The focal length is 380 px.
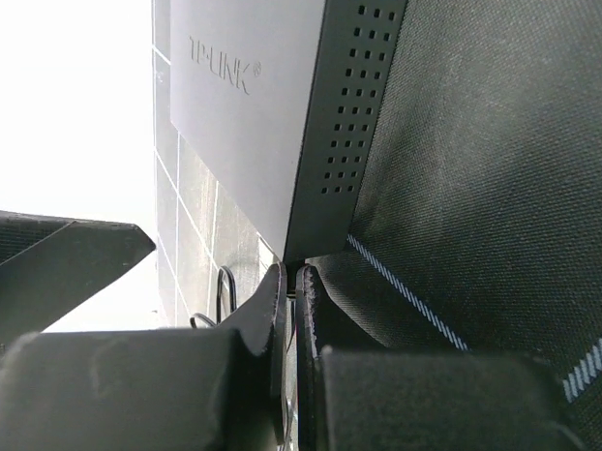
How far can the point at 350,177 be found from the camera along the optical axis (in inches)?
4.54

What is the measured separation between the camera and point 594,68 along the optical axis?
0.07 meters

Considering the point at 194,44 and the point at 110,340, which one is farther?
the point at 194,44

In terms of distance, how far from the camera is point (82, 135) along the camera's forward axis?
1.454 ft

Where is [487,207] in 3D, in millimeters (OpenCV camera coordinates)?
(42, -4, 85)

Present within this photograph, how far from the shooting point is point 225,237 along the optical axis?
0.25 meters

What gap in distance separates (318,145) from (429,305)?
53 mm

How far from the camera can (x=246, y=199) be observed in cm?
14.1

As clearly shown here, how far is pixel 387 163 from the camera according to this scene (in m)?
0.11

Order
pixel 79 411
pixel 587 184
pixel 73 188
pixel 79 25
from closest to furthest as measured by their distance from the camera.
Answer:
pixel 79 411 < pixel 587 184 < pixel 79 25 < pixel 73 188

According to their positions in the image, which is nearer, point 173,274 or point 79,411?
point 79,411

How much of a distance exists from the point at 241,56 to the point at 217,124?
0.04 m

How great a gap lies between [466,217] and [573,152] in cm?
2.6

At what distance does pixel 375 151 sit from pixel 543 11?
0.05m

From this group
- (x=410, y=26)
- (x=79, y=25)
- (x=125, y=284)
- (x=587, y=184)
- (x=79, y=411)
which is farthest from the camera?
(x=125, y=284)

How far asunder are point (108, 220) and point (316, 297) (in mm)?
481

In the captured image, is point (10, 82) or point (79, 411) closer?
point (79, 411)

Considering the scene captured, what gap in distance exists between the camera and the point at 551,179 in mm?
73

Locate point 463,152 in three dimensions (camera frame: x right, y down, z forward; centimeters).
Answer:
(3.8, -1.7, 8.9)

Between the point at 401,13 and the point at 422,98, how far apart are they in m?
0.02

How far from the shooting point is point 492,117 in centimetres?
8.2

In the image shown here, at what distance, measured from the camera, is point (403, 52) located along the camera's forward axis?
101mm

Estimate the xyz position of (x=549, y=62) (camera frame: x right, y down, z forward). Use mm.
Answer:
(47, -31, 71)
